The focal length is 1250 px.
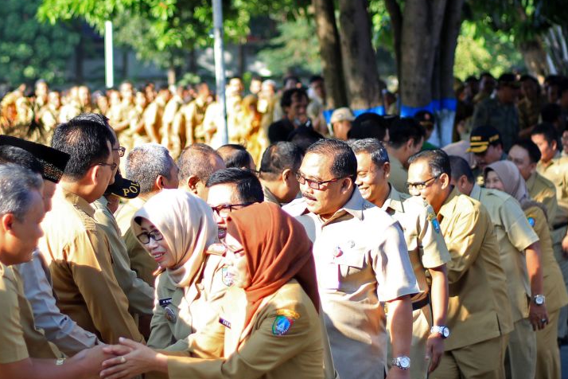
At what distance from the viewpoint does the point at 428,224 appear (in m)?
6.76

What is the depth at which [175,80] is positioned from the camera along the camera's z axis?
52.6 metres

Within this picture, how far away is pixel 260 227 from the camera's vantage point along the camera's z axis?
14.1 feet

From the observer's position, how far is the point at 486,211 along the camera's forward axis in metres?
7.41

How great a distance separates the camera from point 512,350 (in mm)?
8224

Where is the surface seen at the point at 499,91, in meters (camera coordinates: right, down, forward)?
(3.04, -1.39, 17.81)

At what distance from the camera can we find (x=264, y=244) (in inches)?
170

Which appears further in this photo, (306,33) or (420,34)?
(306,33)

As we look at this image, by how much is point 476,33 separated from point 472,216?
20.2m

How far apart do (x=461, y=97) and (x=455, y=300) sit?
1391cm

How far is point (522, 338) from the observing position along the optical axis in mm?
8235

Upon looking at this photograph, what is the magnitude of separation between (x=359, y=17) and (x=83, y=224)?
8.23 m

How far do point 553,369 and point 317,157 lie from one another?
13.2 feet

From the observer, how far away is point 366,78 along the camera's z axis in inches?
523

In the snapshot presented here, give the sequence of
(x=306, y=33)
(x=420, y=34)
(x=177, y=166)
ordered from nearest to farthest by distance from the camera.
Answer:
(x=177, y=166) → (x=420, y=34) → (x=306, y=33)

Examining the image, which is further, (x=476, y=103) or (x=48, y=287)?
(x=476, y=103)

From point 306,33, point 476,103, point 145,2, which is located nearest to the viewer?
point 476,103

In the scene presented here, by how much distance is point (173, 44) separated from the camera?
99.3ft

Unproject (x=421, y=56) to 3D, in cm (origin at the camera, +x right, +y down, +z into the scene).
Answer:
(146, -141, 1340)

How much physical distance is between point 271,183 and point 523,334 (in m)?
2.04

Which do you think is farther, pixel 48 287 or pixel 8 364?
pixel 48 287

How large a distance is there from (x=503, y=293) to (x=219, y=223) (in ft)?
8.74

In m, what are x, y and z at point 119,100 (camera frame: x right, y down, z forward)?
(-3.50, -1.89, 26.53)
